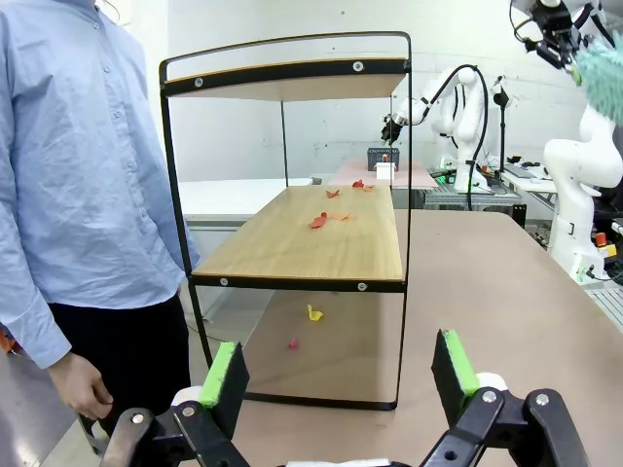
> If you measured straight from the low board at (292, 255) to the point at (268, 121) with a ruler, what would you get? [centimeters] Roughly is fine. Spell it out.
three hundred thirty-one centimetres
> For this image, determine the depth of the point at (268, 121). [centimeters] Roughly is fine. Spell it out.
three hundred forty-one centimetres
> What's the z-distance of the low board at (292, 255) from the camera? [centimeters] Roughly is fine. Spell it out.
thirty-six centimetres
> depth check: the point at (317, 102) beyond the point at (395, 281)? True or false?
true
> distance from camera to the point at (480, 55)? [centimeters] Roughly is fine. Spell it out.
two hundred ninety-five centimetres
